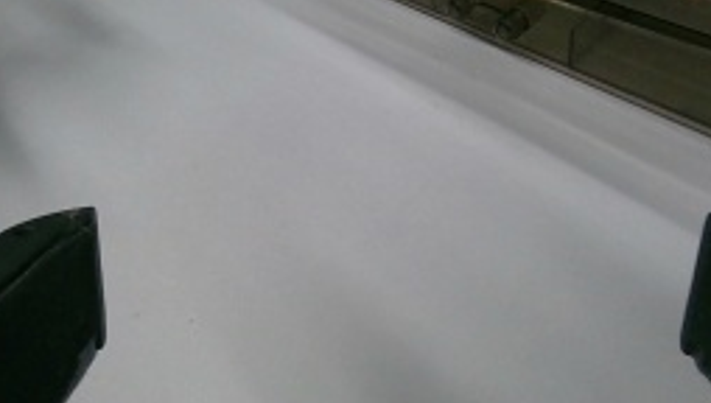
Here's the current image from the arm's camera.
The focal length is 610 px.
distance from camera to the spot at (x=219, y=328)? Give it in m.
Approx. 0.21 metres.
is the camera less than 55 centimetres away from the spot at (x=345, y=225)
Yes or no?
Yes.
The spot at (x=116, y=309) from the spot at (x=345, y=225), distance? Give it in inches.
Approx. 4 inches.
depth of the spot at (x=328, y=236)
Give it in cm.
Approx. 22 centimetres.
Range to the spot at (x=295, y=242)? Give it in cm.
Approx. 22 centimetres.
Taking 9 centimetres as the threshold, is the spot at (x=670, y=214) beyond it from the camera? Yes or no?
Yes.
